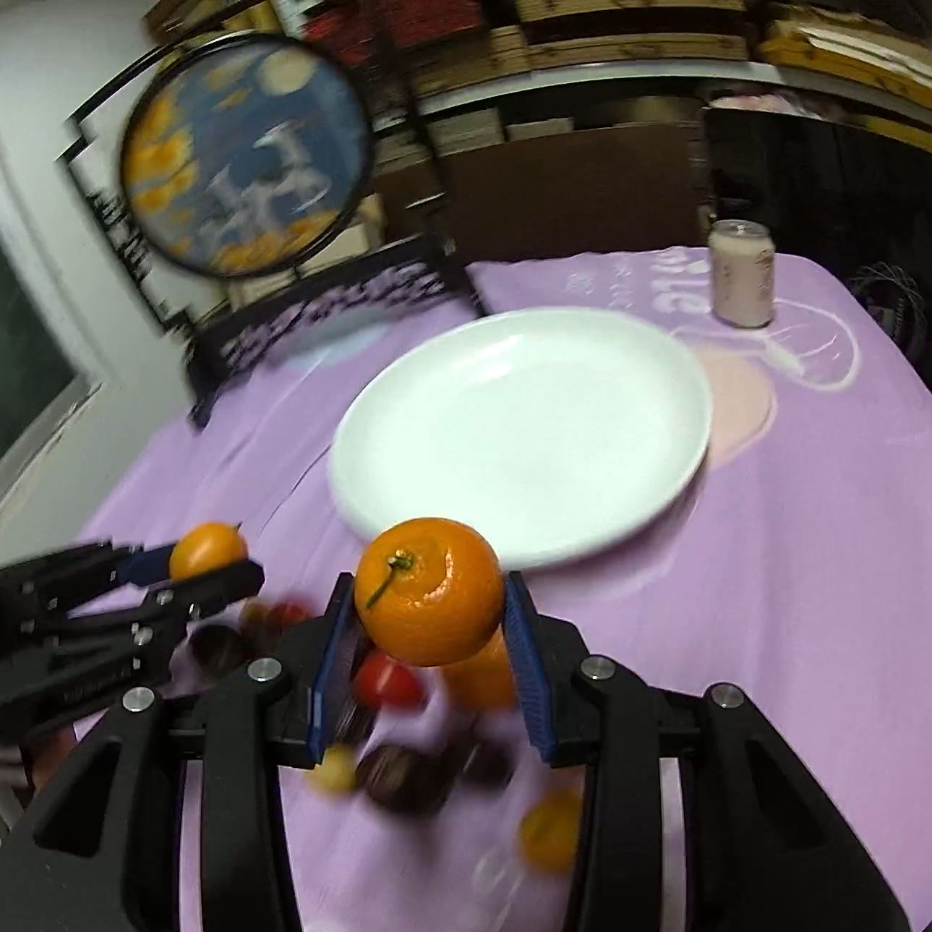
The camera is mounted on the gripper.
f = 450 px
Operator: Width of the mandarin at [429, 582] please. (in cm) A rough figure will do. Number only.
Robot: 4
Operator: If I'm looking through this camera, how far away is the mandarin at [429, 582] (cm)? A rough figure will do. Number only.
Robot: 11
